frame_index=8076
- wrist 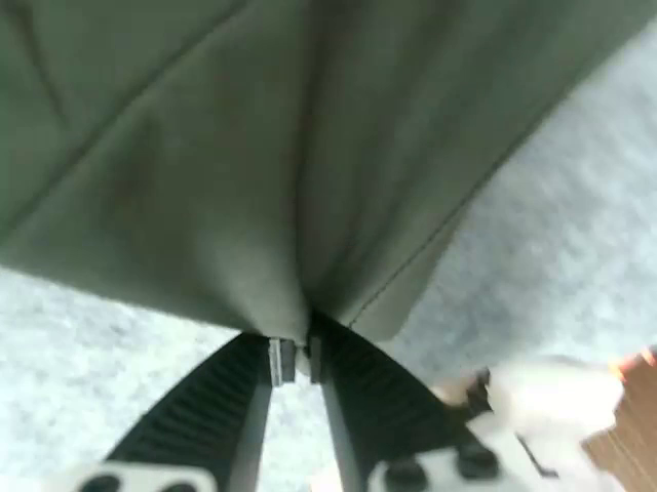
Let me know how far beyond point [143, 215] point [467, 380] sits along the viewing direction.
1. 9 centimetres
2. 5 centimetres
1
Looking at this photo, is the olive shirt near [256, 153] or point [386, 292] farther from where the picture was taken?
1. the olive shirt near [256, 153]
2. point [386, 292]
2
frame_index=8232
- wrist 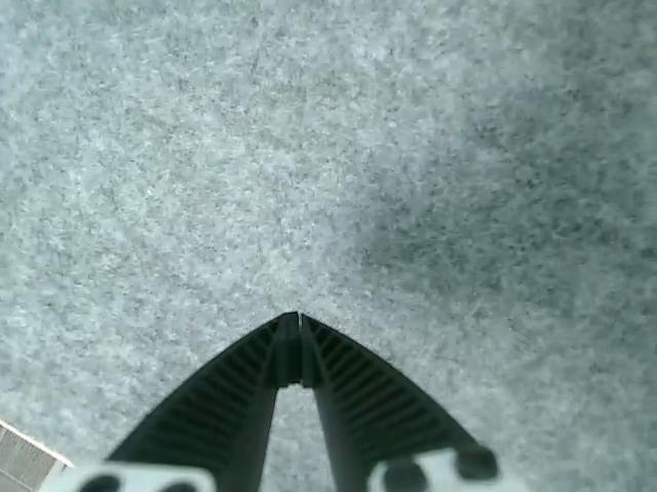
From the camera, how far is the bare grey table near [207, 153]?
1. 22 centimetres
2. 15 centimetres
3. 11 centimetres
2
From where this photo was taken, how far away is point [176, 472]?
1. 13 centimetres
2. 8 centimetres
2
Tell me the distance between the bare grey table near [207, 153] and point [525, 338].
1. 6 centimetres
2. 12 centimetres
2
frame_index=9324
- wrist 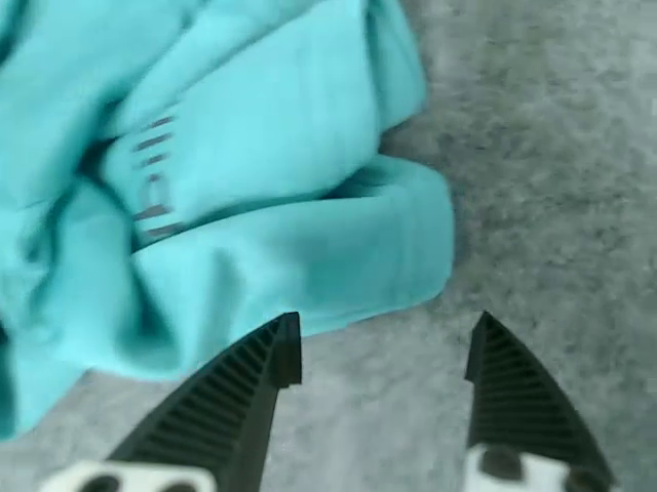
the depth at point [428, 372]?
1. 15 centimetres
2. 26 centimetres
1
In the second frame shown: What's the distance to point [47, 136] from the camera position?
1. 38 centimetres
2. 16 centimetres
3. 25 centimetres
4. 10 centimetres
2
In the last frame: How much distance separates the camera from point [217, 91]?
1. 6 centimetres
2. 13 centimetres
2
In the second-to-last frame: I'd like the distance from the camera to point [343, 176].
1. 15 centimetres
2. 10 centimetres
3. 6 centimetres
1
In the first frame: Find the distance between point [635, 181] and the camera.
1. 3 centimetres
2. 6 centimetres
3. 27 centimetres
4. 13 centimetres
4
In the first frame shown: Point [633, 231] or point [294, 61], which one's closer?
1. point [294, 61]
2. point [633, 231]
1
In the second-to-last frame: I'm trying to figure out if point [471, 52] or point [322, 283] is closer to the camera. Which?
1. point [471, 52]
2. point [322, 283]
1
